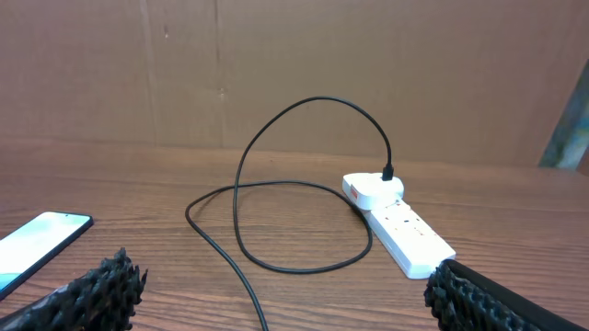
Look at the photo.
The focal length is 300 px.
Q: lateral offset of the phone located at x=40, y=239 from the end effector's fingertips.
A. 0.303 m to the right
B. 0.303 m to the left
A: B
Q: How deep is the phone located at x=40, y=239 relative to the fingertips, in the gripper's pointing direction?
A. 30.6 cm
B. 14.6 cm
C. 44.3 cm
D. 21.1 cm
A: D
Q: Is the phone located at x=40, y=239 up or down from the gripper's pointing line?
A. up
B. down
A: B
